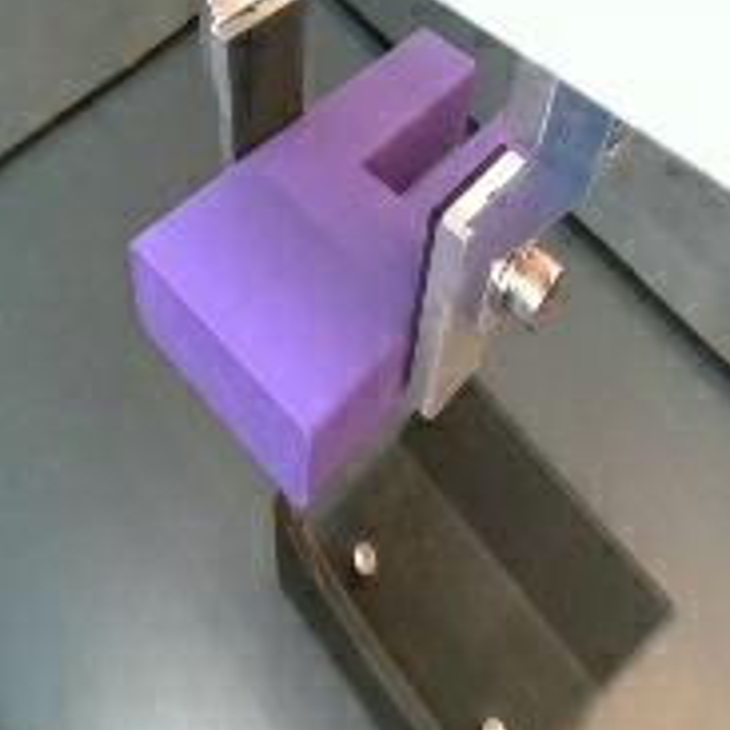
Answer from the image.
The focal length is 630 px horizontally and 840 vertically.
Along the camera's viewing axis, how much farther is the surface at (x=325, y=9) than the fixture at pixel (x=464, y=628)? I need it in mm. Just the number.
159
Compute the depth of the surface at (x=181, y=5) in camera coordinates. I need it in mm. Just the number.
397
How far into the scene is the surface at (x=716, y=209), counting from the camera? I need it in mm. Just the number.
334
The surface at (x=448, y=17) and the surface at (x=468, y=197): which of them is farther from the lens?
surface at (x=448, y=17)
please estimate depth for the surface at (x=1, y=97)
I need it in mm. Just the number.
343
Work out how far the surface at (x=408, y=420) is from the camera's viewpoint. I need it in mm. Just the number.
298
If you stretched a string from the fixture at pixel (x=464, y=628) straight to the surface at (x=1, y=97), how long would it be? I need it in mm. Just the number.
329
